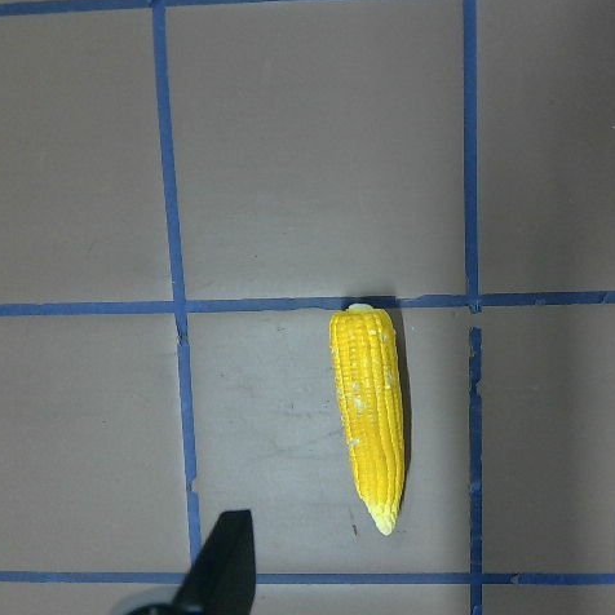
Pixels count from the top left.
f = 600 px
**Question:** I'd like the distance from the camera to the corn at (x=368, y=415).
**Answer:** The distance from the camera to the corn at (x=368, y=415) comes out to 17.8 inches.

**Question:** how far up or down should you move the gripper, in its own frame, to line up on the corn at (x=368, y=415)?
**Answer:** In the end effector's frame, the vertical correction needed to align with the corn at (x=368, y=415) is 2.2 inches down.

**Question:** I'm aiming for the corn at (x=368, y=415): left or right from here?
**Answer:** To line up with the corn at (x=368, y=415), the gripper must shift left.

